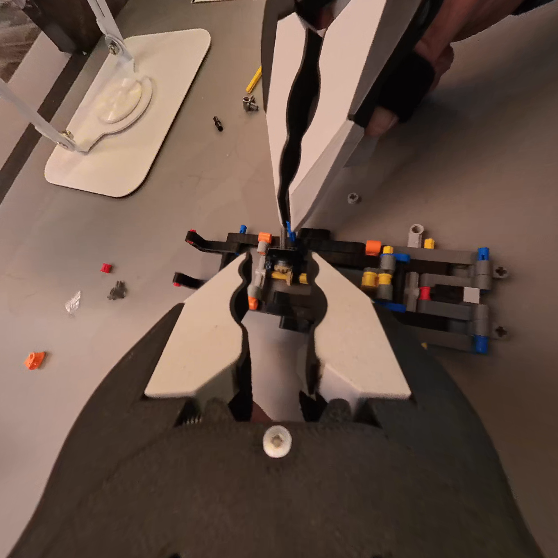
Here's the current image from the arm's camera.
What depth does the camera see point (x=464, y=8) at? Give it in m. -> 0.10
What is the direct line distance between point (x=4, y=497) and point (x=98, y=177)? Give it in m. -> 0.30
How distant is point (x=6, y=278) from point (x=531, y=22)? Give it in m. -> 0.53
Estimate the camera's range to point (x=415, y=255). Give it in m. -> 0.14
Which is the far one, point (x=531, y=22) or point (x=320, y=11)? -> point (x=531, y=22)
